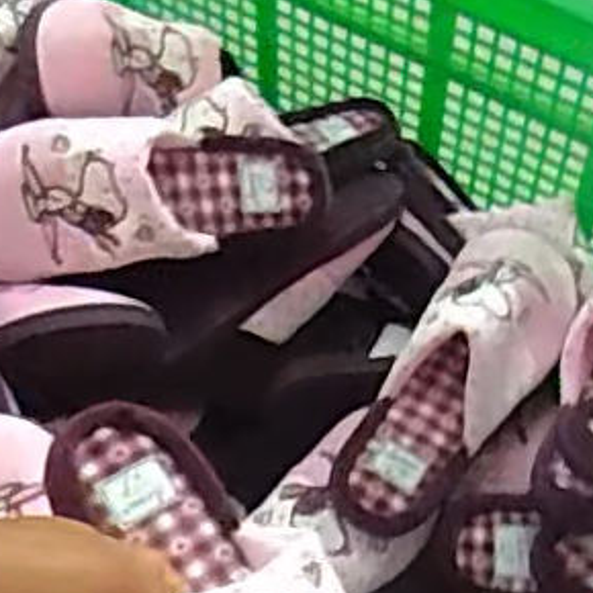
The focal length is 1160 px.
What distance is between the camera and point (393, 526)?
0.739 meters

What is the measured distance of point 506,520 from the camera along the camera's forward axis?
755 millimetres

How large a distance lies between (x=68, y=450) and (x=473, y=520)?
0.311m

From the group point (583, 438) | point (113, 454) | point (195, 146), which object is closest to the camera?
point (113, 454)

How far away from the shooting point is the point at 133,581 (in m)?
0.433

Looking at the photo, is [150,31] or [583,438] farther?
[150,31]

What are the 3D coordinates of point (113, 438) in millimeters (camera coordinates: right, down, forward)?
(-87, 68, 556)

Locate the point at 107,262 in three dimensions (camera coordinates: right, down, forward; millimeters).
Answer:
(-121, -21, 758)

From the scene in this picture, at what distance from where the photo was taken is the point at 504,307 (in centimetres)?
75.0

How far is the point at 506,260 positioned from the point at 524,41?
153 mm

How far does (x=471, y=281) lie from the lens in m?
0.769

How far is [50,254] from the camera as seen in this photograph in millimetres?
761

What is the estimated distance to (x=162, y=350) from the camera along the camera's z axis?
76.9 cm

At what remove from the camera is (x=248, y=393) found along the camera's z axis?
85.0 cm

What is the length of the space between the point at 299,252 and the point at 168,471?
285 mm

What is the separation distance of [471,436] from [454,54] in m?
0.290

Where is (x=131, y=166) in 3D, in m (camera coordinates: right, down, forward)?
(-0.101, -0.080, 0.734)

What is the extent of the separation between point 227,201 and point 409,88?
206 mm

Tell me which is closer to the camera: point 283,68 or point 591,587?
point 591,587

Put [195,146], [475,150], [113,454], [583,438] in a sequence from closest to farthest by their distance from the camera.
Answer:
[113,454]
[583,438]
[195,146]
[475,150]

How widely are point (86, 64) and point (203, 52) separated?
3.51 inches

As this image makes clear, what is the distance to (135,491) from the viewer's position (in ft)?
1.781

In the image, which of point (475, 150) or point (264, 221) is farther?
point (475, 150)
